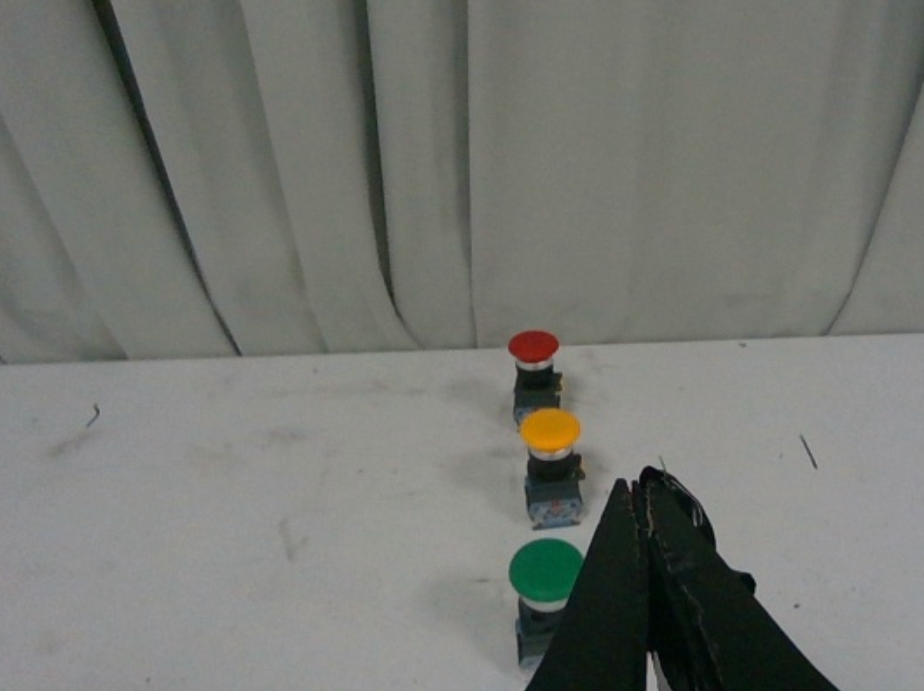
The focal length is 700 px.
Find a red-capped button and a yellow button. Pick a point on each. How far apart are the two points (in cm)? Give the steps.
Red-capped button: pixel (535, 346), depth ≈ 52.2 cm
Yellow button: pixel (549, 431), depth ≈ 43.0 cm
Gap in the image plane ≈ 5.3 cm
Depth gap = 52.2 - 43.0 = 9.2 cm
Straight-line distance = √(gap in the image plane² + depth gap²) = √(5.3² + 9.2²) = 10.6 cm
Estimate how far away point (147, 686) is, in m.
0.374
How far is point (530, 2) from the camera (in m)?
0.472
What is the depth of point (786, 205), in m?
0.567
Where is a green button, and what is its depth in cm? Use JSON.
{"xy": [545, 564], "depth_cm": 34.0}
